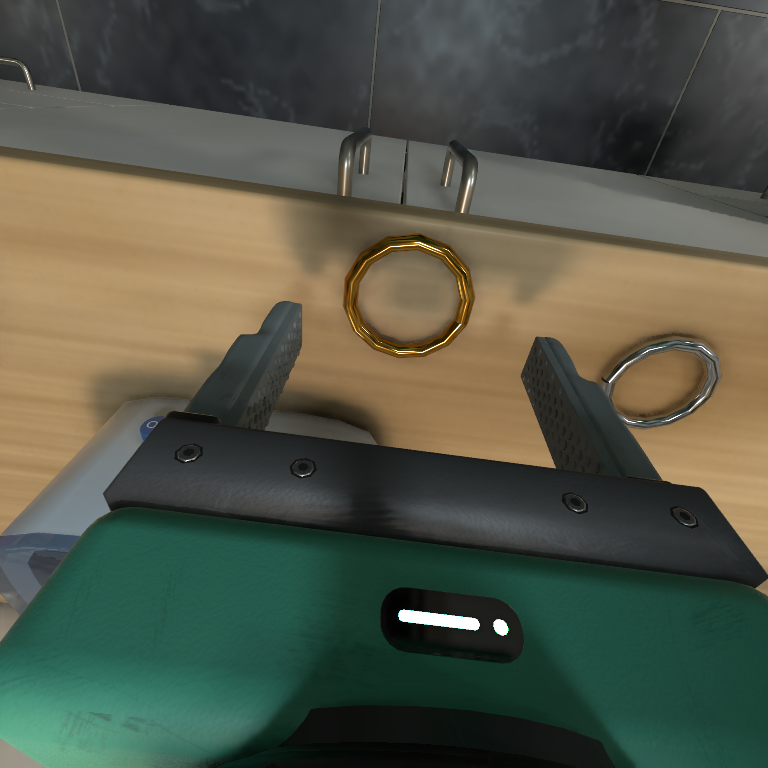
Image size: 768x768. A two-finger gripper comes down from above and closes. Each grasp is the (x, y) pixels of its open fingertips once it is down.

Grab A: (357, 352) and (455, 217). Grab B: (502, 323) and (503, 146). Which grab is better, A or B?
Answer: A

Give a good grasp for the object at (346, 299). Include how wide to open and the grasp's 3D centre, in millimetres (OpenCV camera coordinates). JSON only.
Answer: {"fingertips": [[321, 297], [495, 297]], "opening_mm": 89, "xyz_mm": [12, -44, 205]}

